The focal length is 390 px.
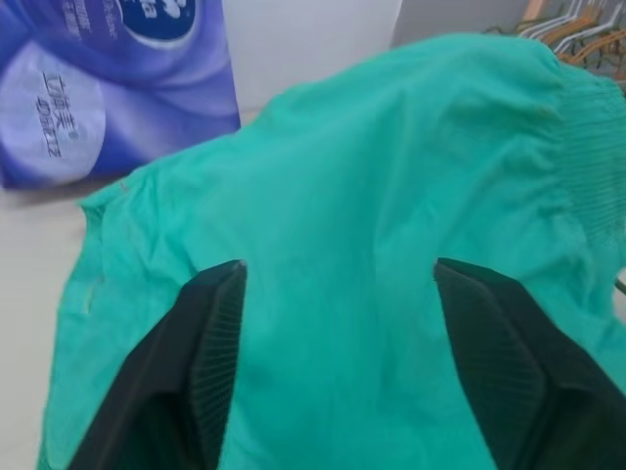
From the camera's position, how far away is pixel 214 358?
7.1 cm

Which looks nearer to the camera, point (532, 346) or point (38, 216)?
point (532, 346)

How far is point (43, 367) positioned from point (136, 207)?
11.9cm

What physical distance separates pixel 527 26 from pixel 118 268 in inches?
26.97

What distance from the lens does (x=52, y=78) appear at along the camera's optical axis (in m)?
0.336

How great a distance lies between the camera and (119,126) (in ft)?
1.240

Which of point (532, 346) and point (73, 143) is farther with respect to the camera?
point (73, 143)

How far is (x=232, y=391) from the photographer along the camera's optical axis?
83 mm

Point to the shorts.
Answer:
(373, 195)

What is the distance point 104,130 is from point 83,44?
7.6cm

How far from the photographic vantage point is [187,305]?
0.076 meters

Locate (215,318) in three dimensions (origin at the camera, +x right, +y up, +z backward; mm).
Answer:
(-18, -15, -73)

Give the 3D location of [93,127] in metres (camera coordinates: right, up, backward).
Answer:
(-0.206, 0.104, -0.362)

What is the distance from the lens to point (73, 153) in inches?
13.96

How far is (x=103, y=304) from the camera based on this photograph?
243 millimetres

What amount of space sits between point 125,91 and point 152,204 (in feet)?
0.562

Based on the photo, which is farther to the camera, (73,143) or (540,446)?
(73,143)

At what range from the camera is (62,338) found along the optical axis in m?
0.237
